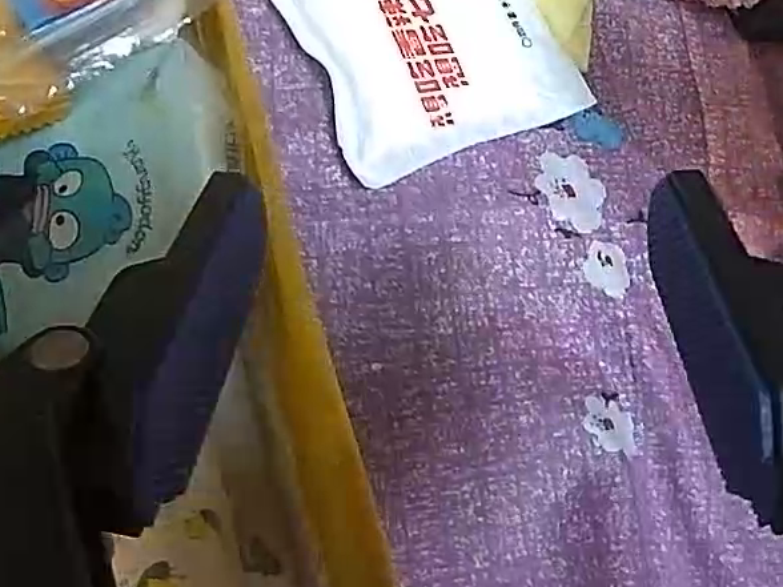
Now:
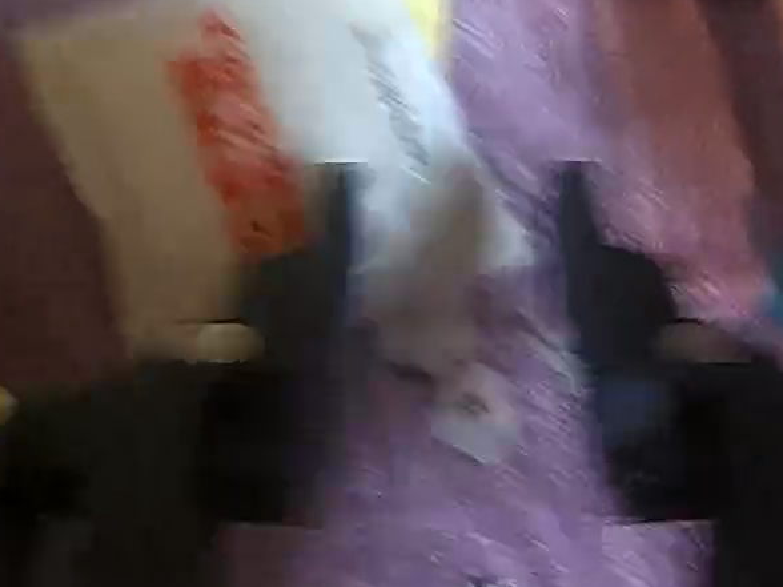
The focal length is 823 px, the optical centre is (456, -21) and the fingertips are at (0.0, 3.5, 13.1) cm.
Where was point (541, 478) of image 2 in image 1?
[648, 317]
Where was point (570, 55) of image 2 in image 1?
[670, 65]
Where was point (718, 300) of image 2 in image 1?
[761, 230]
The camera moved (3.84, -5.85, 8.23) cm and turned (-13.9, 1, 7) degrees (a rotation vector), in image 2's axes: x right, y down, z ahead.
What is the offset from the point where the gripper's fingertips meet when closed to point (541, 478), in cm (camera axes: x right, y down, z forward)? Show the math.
Match in image 1: (648, 317)
Lens distortion: too large to triangulate
Depth: about 13.1 cm
Right of the camera: about 1.6 cm
Down from the camera: about 9.2 cm
From the fingertips = (right, down, depth) - fingertips = (1.6, 9.2, 13.1) - (0.0, 3.5, 13.1) = (1.6, 5.7, 0.0) cm
If I closed now, would that point be between the fingertips? no
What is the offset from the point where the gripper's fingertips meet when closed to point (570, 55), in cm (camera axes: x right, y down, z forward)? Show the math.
Match in image 1: (670, 65)
Lens distortion: small
Corrected for the turn = (670, 65) rotated by (13.9, -1, -7) degrees = (653, -161)
Disparity in y = -161 - 55 = -216 px
Pixels from centre = -161 - (-21) = -140 px
Depth = (focal length * move down - pixels from centre * move ahead) / disparity = (823 * (-5.85) - (-140) * 8.23) / (-216) = (-4814.55 - (-1152.2)) / (-216) = -3662.35 / (-216) = 17.0 cm
Right of the camera = (x - centre x) * depth / focal length = (570 - 456) * 17.0 / 823 = 2.4 cm
Down from the camera = (y - centre y) * depth / focal length = (55 - (-21)) * 17.0 / 823 = 1.6 cm
From the fingertips = (right, down, depth) - fingertips = (2.4, 1.6, 17.0) - (0.0, 3.5, 13.1) = (2.4, -1.9, 3.9) cm
If I closed now, would that point be between the fingertips? no
